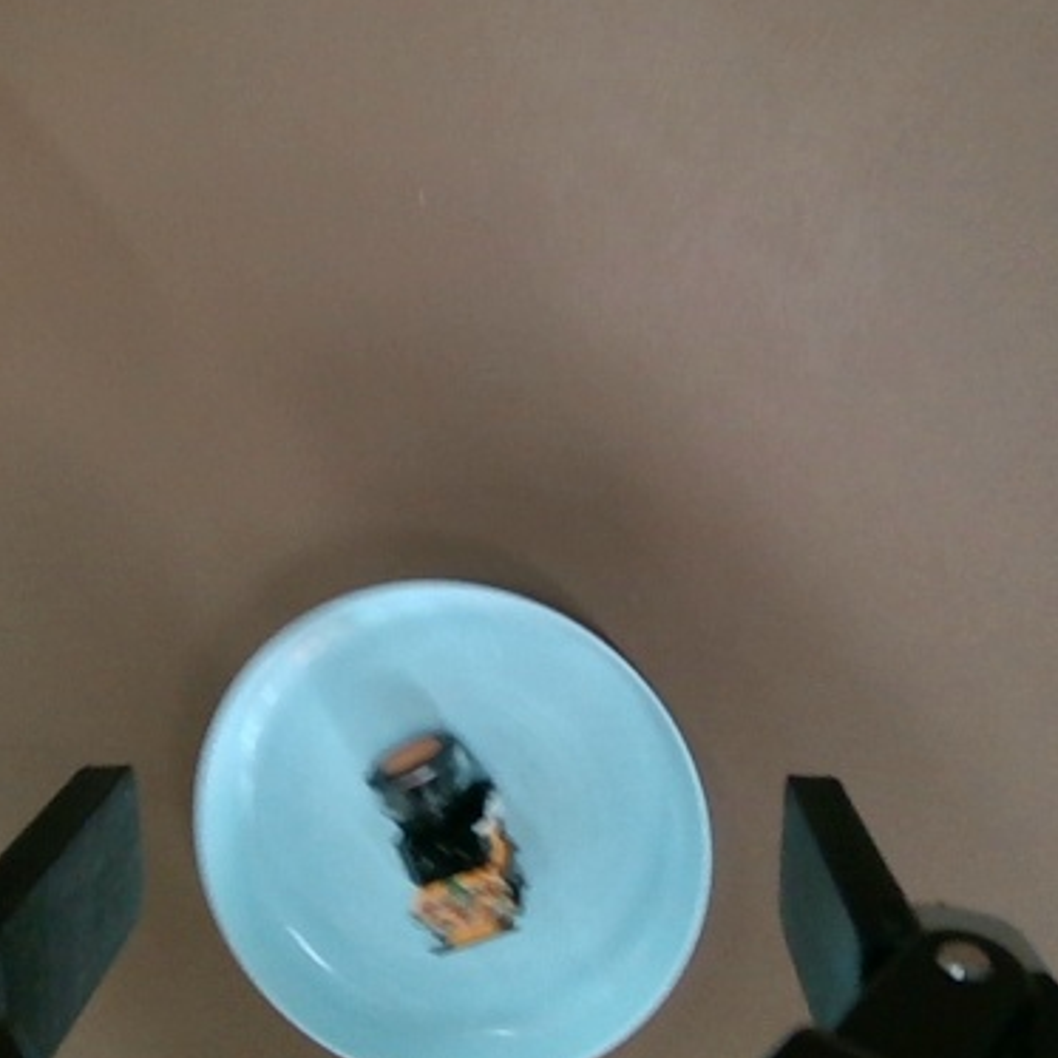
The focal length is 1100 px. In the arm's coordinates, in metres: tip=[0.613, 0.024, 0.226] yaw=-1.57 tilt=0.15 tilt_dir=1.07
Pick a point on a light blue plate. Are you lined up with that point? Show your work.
Light blue plate: at (565, 724)
Going straight down, the gripper lands at: (592, 538)
Gap right in the picture: about -0.010 m
Gap up in the picture: about -0.067 m
Picture right, in the arm's axes = (cos(yaw), sin(yaw)) = (cos(-1.57), sin(-1.57)) = (0.001, -1.000)
Picture up, in the arm's axes = (-sin(yaw), cos(yaw)) = (1.000, 0.001)
Move = gap right * picture right + gap up * picture up = -0.010 * (0.001, -1.000) + (-0.067) * (1.000, 0.001) = (-0.067, 0.010) m
Target = tip + move = (0.613, 0.024) + (-0.067, 0.010) = (0.546, 0.034) m
Distance to move = sqrt((-0.067)^2 + 0.010^2) = 0.068 m
Lined up (within 0.02 m)? 0.068 >= 0.02, so no
